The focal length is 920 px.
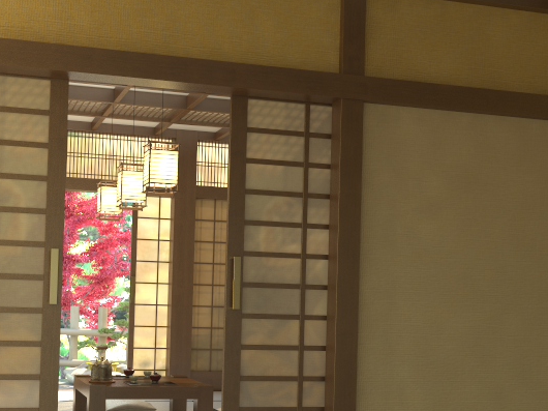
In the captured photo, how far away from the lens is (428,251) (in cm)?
556

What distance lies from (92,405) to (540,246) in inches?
138

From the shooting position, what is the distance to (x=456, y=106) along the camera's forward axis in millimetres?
5631

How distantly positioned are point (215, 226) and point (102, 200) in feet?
7.17

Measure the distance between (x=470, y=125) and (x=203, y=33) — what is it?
1.75 meters

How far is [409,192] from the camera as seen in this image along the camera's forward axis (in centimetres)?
555

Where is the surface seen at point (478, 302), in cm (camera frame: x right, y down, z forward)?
(124, 60, 564)

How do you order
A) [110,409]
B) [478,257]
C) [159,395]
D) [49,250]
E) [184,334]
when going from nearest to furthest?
[49,250]
[478,257]
[159,395]
[110,409]
[184,334]

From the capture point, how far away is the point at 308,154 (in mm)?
5492

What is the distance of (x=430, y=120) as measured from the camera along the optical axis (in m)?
5.64

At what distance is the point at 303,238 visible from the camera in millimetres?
5435

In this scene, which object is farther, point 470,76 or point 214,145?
point 214,145

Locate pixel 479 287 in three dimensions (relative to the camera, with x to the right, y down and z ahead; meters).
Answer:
(1.25, 0.50, 5.65)

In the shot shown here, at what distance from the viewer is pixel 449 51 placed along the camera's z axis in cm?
573

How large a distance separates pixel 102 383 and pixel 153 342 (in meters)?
3.19

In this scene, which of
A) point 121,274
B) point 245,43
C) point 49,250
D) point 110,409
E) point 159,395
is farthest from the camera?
point 121,274

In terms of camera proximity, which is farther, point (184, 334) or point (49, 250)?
point (184, 334)

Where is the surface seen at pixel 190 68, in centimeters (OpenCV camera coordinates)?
(-46, -75, 510)

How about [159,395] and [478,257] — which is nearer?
[478,257]

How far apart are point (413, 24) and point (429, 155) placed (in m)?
0.79

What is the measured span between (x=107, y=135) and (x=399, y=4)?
5426mm

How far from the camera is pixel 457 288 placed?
5603 millimetres

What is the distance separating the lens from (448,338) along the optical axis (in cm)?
555
